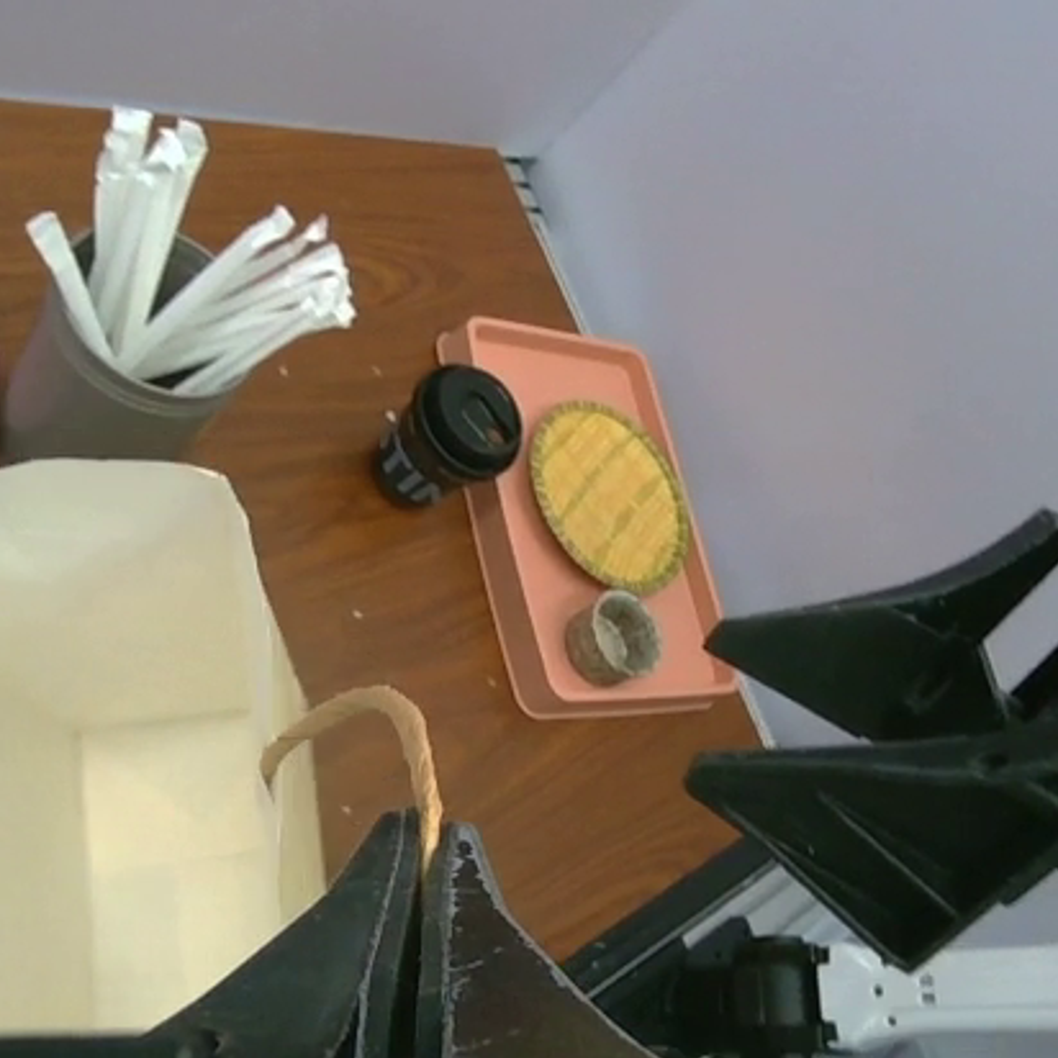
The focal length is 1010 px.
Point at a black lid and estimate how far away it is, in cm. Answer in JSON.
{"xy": [466, 409], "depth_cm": 70.1}
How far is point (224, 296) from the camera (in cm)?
53.3
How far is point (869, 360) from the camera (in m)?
0.851
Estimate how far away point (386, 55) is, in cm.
81.0
